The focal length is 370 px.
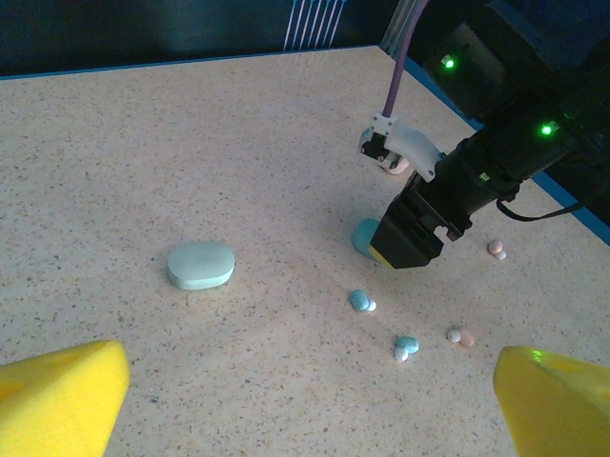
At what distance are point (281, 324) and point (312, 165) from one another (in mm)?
229

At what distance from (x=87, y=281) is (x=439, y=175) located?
0.32 m

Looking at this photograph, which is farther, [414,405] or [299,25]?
[299,25]

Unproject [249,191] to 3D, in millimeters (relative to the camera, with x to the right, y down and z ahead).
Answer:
(-65, -42, 434)

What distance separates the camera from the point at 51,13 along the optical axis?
1.455 feet

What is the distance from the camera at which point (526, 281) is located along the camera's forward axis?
46.8 centimetres

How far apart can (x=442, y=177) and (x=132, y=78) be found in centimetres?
43.0

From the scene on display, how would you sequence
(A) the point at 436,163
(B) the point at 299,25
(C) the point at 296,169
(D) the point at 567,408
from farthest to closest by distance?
(B) the point at 299,25
(C) the point at 296,169
(A) the point at 436,163
(D) the point at 567,408

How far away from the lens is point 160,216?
1.249 ft

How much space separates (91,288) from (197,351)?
10.8cm

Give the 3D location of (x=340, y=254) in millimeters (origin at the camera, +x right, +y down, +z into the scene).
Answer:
(40, 30, 414)

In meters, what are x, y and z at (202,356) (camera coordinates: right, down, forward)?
(-0.086, 0.108, 0.309)

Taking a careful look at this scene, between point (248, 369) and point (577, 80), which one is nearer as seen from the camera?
point (577, 80)

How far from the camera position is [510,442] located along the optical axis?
1.096 ft

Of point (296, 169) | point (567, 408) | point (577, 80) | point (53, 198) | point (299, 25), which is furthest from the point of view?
point (299, 25)

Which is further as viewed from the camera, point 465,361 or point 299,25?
point 299,25

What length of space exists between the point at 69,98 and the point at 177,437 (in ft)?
1.34

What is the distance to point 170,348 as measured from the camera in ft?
1.00

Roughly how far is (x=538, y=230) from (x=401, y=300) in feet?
0.94

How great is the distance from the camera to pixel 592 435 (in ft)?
0.20

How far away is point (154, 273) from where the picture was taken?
342 mm

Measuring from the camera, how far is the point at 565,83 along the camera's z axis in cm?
24.1

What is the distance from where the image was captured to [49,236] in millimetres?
336
